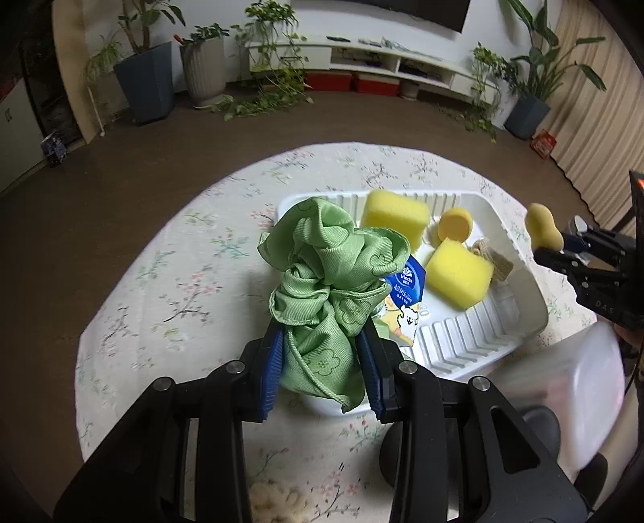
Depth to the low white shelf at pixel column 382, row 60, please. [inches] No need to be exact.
55 in
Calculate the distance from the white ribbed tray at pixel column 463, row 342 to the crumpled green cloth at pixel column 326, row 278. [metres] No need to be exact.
0.18 m
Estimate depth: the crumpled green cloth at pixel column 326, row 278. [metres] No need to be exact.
0.10 m
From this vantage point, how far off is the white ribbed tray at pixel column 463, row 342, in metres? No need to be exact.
0.20 m
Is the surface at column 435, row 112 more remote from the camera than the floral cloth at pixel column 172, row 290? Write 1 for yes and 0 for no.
1
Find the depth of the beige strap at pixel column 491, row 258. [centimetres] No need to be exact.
23 cm
